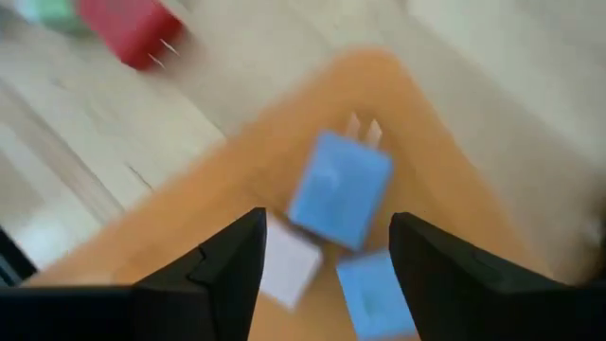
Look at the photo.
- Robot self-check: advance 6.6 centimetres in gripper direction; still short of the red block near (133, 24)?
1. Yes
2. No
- 1
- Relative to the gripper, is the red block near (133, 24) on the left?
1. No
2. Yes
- 2
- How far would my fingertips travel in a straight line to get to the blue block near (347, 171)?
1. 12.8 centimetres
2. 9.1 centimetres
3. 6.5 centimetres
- 3
